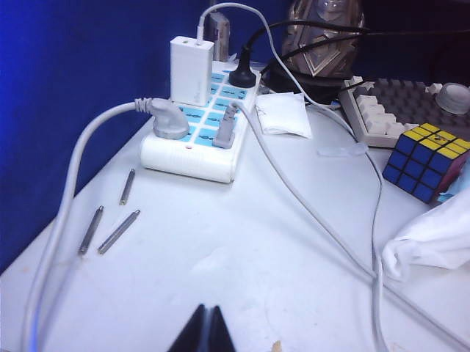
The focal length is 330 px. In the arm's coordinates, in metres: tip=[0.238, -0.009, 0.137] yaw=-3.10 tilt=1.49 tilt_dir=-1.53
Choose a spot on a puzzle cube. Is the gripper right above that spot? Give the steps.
Puzzle cube: at (428, 161)
Where the gripper would land: below the picture
Offset right in the picture ≈ 0.199 m
Offset up in the picture ≈ 0.232 m
Picture right, in the arm's axes = (cos(yaw), sin(yaw)) = (cos(-3.10), sin(-3.10)) = (-0.999, -0.042)
Picture up, in the arm's axes = (-sin(yaw), cos(yaw)) = (0.042, -0.999)
Move = offset right × picture right + offset up × picture up = 0.199 × (-0.999, -0.042) + 0.232 × (0.042, -0.999) = (-0.189, -0.240) m
Goal = tip + move = (0.238, -0.009) + (-0.189, -0.240) = (0.049, -0.249) m
Distance to move = √((-0.189)² + (-0.240)²) = 0.305 m
Lined up (within 0.02 m)? 0.305 ≥ 0.02, so no
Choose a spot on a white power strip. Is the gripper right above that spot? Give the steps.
White power strip: at (194, 139)
Where the gripper would land: below the picture
Offset right in the picture ≈ -0.035 m
Offset up in the picture ≈ 0.240 m
Picture right, in the arm's axes = (cos(yaw), sin(yaw)) = (cos(-3.10), sin(-3.10)) = (-0.999, -0.042)
Picture up, in the arm's axes = (-sin(yaw), cos(yaw)) = (0.042, -0.999)
Move = offset right × picture right + offset up × picture up = -0.035 × (-0.999, -0.042) + 0.240 × (0.042, -0.999) = (0.045, -0.238) m
Goal = tip + move = (0.238, -0.009) + (0.045, -0.238) = (0.283, -0.247) m
Distance to move = √(0.045² + (-0.238)²) = 0.242 m
Lined up (within 0.02 m)? 0.242 ≥ 0.02, so no
